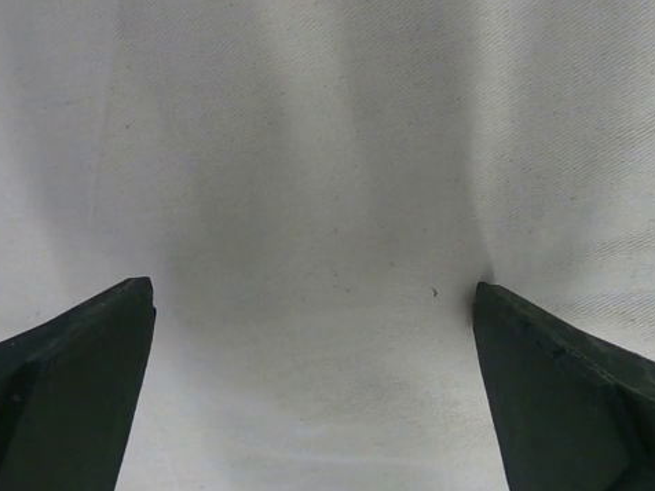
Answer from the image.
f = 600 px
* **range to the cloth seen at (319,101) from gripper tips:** 4.7 cm.
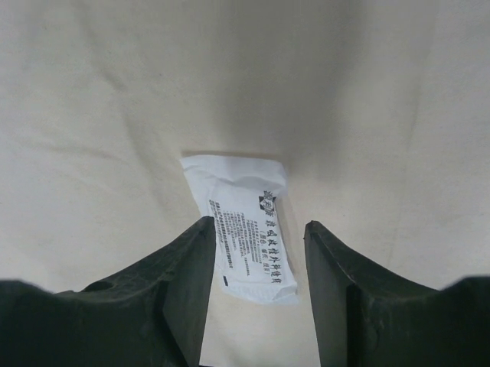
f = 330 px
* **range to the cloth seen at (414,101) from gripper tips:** 8.5 cm.
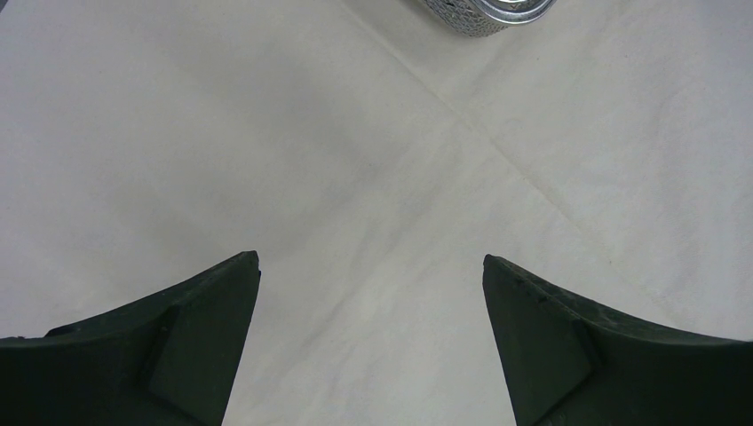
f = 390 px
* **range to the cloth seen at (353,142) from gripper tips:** 14.1 cm.
